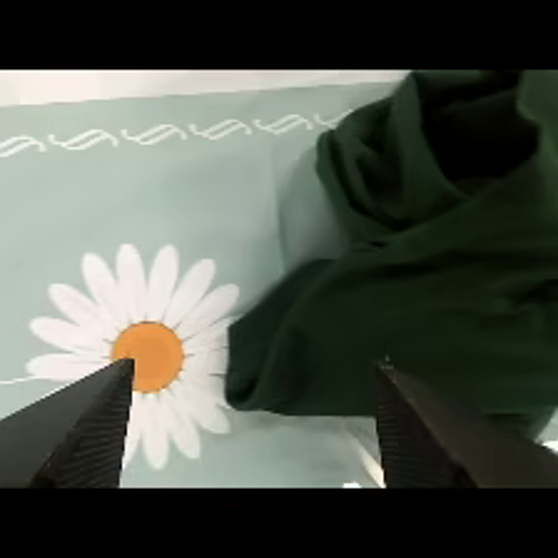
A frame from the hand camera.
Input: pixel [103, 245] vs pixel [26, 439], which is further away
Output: pixel [103, 245]
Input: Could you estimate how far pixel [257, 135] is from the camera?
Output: 31.8 centimetres
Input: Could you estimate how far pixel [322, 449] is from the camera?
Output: 34.4 centimetres
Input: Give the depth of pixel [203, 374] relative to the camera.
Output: 32.0 centimetres
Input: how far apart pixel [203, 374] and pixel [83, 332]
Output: 6.6 centimetres
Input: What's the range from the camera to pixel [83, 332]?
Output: 30.1 centimetres
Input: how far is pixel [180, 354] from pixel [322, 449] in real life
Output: 10.1 centimetres
